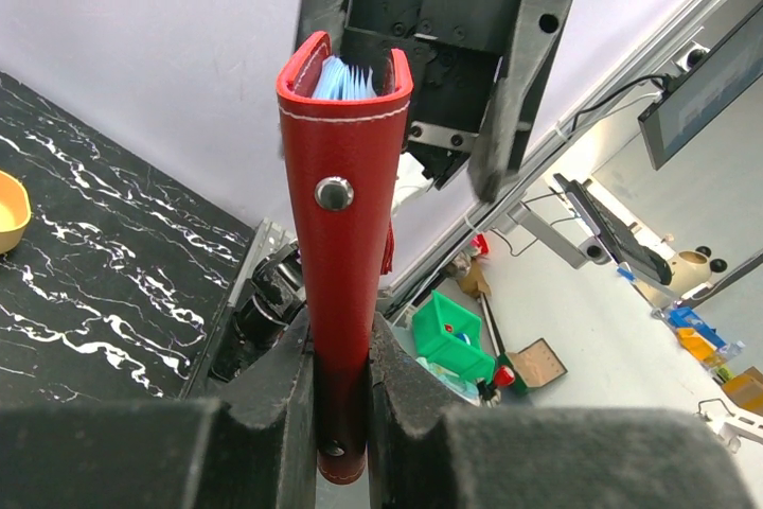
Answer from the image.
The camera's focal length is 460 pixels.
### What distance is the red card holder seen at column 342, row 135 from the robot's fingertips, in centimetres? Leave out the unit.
8.3

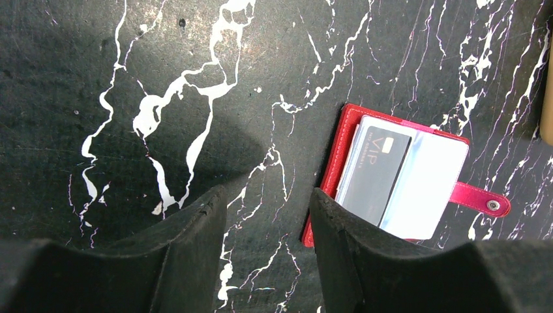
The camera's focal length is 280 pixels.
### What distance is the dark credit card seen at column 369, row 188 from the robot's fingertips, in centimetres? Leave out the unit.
9.2

